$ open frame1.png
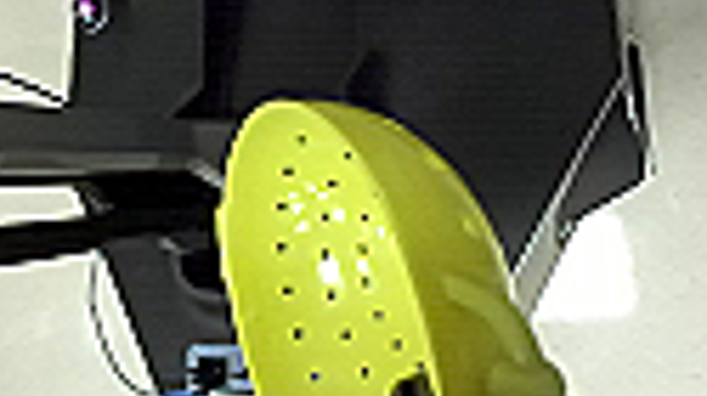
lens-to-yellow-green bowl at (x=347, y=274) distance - 204 mm
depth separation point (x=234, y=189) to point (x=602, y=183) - 214 mm
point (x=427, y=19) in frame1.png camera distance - 449 mm
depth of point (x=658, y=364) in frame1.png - 636 mm
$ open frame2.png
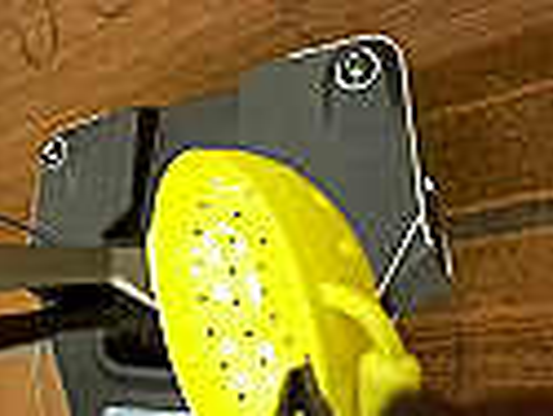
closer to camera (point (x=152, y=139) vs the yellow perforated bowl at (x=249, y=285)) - the yellow perforated bowl at (x=249, y=285)
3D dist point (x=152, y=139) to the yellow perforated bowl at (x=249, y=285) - 533 mm
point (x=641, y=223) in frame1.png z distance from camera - 634 mm
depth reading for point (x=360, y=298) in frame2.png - 125 mm
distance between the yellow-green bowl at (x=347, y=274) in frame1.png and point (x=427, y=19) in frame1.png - 317 mm
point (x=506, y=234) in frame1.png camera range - 392 mm
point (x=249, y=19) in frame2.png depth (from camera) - 859 mm
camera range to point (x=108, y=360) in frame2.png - 540 mm
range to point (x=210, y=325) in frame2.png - 208 mm
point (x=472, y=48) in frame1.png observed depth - 426 mm
